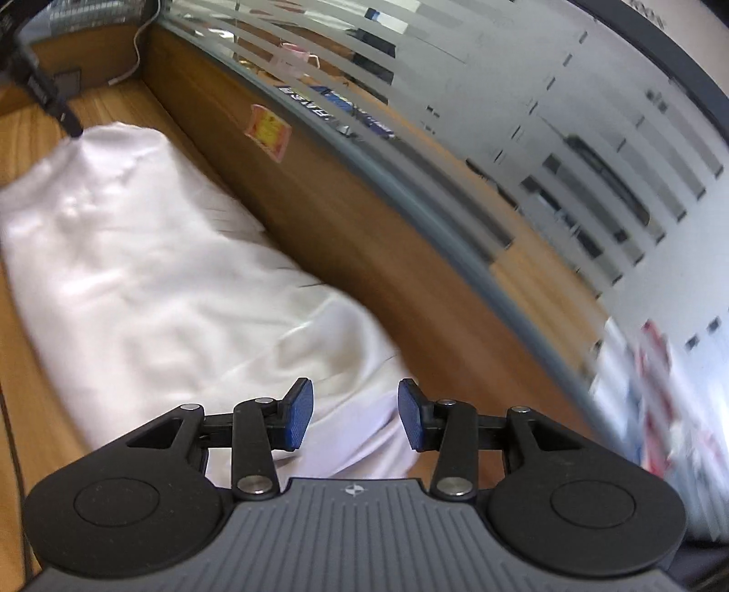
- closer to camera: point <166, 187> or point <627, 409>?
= point <627, 409>
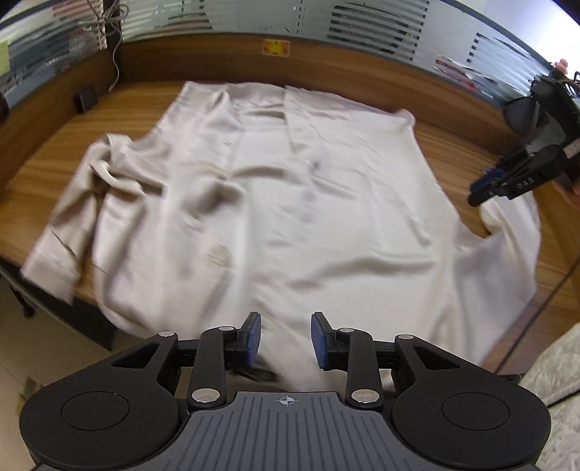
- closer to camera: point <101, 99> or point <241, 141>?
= point <241, 141>
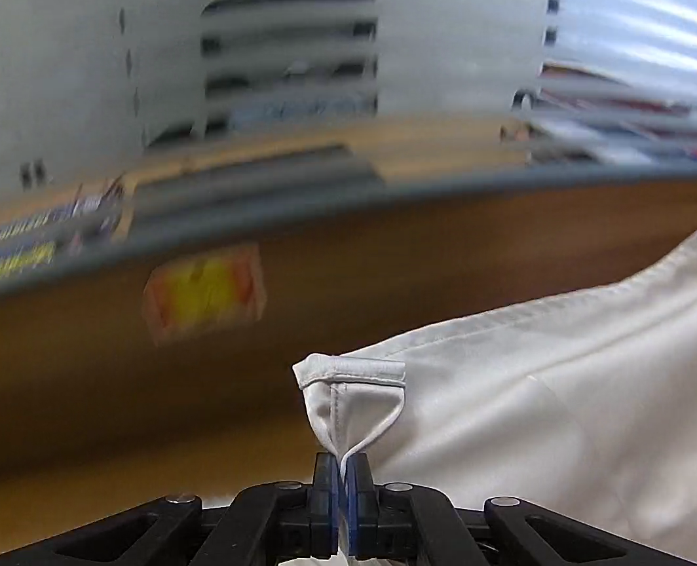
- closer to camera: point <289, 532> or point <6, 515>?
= point <289, 532>
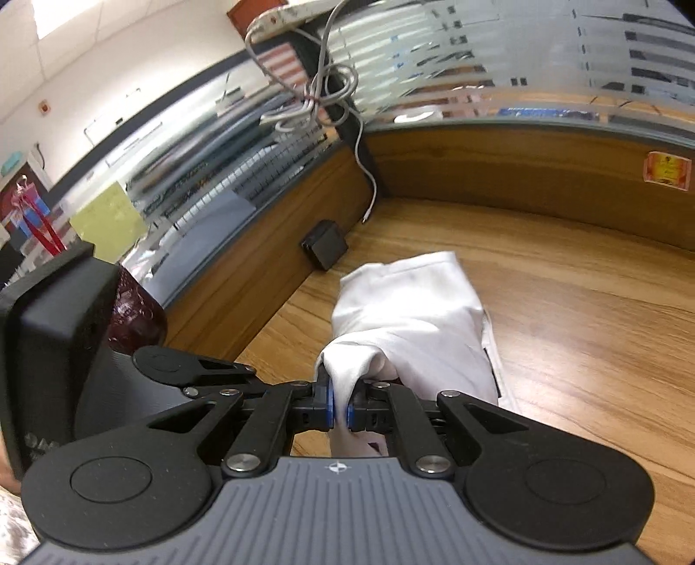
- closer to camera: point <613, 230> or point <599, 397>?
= point <599, 397>
